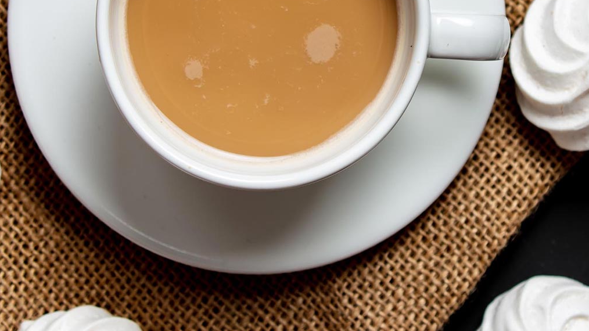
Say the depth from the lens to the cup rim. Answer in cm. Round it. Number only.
36
